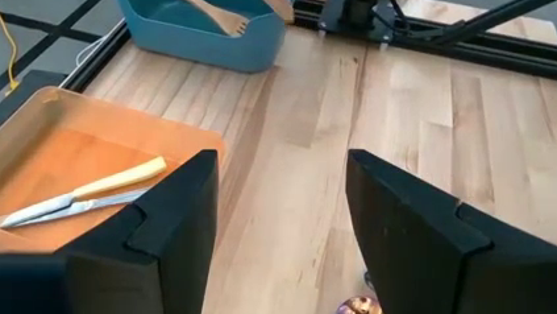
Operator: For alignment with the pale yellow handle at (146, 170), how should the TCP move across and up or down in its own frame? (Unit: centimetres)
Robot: It's 13.0 centimetres left and 20.1 centimetres down in the gripper's frame.
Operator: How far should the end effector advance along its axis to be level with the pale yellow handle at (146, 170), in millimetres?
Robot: I'd say 353 millimetres.
